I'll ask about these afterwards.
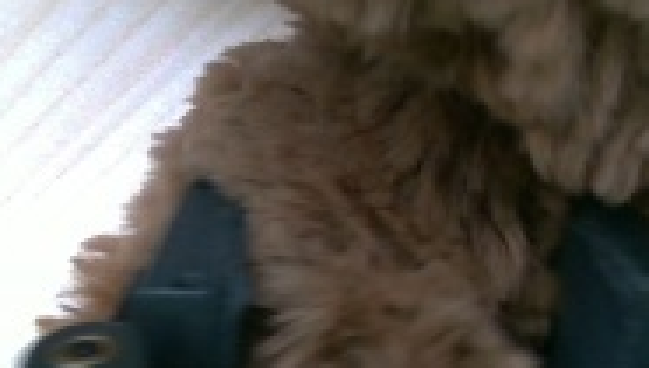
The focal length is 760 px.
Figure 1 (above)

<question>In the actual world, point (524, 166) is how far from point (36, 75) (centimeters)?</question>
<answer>Roughly 10.0 cm.</answer>
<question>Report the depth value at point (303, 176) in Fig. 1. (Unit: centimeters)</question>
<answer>About 9.3 cm from the camera.</answer>
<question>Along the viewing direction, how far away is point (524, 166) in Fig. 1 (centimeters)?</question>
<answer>That's 9.4 cm.</answer>
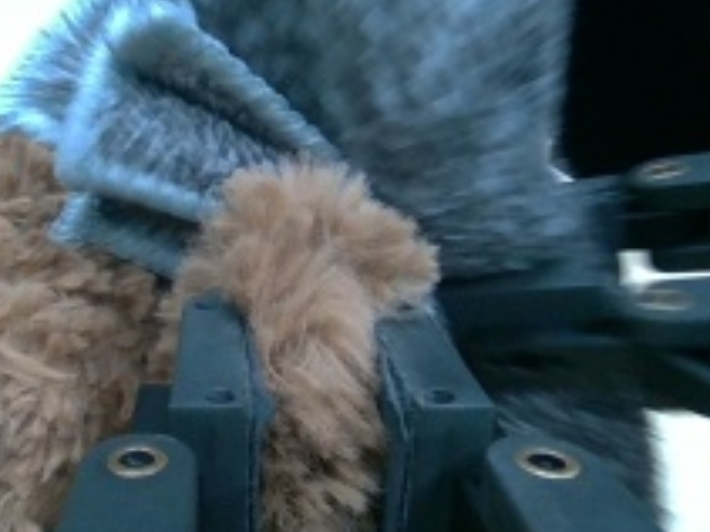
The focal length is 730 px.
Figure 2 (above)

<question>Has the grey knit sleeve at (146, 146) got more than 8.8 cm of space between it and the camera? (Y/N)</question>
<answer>Y</answer>
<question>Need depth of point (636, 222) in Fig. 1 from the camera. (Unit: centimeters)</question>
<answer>Its depth is about 8.6 cm.</answer>
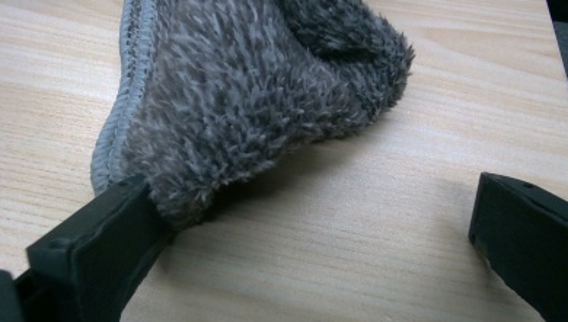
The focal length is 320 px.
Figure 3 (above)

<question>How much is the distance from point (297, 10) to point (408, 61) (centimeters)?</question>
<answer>I'd say 3.5 cm.</answer>
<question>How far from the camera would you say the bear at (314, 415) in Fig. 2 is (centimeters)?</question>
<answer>About 8.4 cm.</answer>
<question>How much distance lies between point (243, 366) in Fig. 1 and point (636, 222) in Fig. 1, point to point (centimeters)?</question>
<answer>4.7 cm</answer>
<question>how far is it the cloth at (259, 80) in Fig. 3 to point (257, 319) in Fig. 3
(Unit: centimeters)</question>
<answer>roughly 6.6 cm</answer>
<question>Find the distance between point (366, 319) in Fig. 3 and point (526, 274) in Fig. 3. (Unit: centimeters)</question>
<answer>They're about 4.2 cm apart.</answer>
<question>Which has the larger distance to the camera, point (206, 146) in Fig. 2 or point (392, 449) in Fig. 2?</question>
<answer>point (206, 146) in Fig. 2</answer>
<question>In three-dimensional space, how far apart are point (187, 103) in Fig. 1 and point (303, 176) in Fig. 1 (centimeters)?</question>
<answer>I get 5.7 cm.</answer>
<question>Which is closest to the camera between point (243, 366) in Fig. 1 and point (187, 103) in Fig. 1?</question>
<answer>Point (243, 366) in Fig. 1 is closer.</answer>
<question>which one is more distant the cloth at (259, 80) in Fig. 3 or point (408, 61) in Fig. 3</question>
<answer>I think point (408, 61) in Fig. 3.</answer>
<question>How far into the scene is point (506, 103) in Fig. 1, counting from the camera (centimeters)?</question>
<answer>Point (506, 103) in Fig. 1 sits about 8.1 cm away.</answer>
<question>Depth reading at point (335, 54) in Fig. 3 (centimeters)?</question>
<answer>Around 8.4 cm.</answer>
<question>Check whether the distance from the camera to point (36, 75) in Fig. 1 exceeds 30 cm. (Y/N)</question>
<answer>N</answer>
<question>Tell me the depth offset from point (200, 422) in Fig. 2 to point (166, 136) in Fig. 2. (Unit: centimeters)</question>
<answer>Point (166, 136) in Fig. 2 is farther by 4.9 cm.</answer>
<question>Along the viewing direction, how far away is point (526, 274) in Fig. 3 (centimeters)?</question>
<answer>Somewhere near 6.9 cm.</answer>
